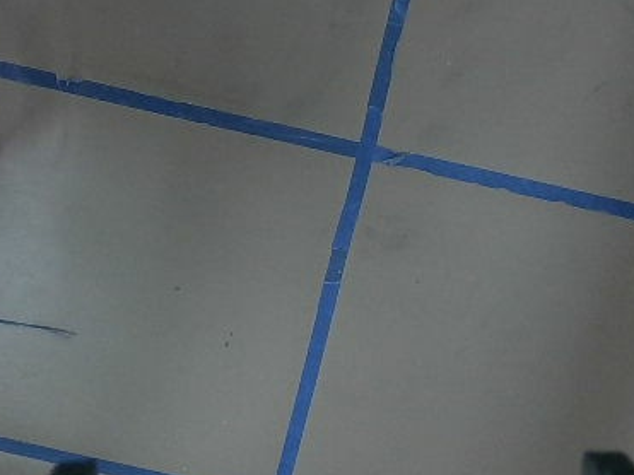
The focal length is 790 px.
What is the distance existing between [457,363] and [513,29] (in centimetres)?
20.8

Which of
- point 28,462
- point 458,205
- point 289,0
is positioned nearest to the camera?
point 289,0

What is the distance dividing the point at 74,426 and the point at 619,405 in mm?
349

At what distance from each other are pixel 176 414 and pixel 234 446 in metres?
0.043

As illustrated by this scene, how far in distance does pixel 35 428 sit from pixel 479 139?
33.7cm

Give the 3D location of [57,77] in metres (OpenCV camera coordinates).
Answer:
(-0.156, -0.096, 0.466)

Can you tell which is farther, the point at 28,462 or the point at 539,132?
the point at 28,462

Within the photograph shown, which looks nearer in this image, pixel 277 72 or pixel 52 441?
pixel 277 72

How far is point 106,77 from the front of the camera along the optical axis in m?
0.466

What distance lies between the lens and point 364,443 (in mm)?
524

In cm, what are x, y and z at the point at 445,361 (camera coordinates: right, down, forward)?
(8.1, 7.8, 51.3)

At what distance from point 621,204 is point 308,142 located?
193 mm

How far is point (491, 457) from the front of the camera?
52.8 cm

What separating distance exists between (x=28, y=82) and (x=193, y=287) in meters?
0.161

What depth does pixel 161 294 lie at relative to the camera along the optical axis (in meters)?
0.498

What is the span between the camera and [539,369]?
1.691 ft

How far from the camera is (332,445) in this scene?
524 mm

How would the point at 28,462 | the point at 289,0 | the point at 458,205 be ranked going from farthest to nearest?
1. the point at 28,462
2. the point at 458,205
3. the point at 289,0

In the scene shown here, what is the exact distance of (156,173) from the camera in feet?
1.576

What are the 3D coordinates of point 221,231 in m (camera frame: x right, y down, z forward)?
(-0.059, -0.004, 0.490)

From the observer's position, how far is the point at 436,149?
48.1 cm

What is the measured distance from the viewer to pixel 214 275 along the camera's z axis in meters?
0.496

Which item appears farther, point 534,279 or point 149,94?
point 534,279
